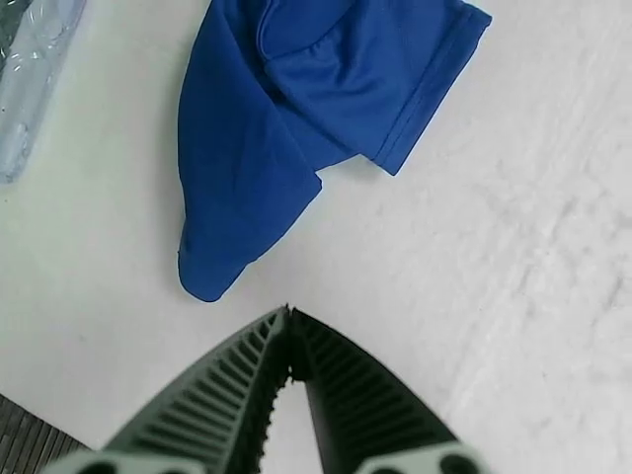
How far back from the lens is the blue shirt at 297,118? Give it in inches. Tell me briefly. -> About 10.0 in.
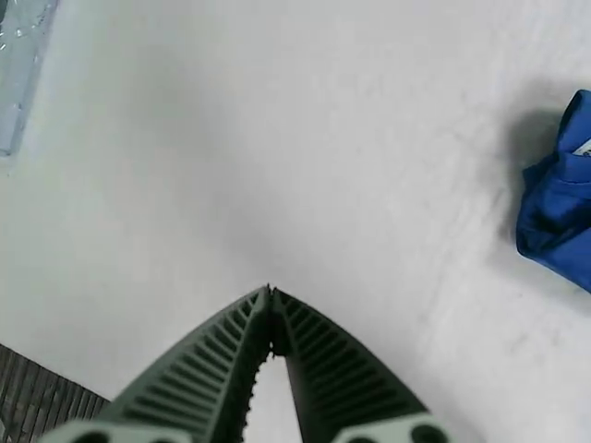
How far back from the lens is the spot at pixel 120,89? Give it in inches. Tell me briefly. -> About 12.7 in.
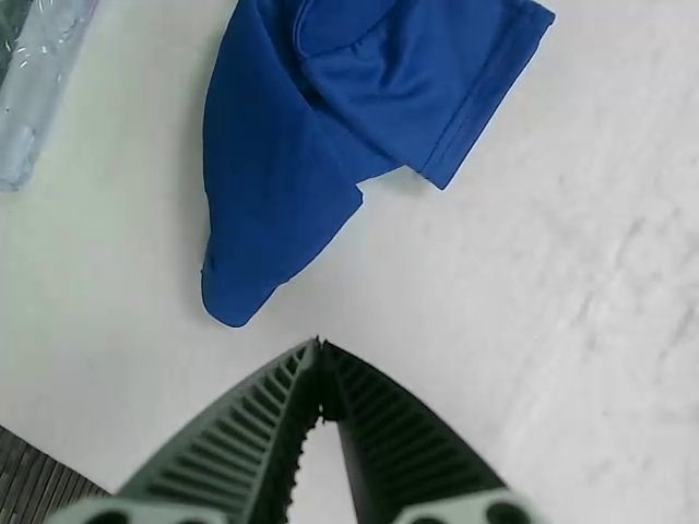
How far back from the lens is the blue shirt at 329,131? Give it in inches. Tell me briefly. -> About 10.0 in.
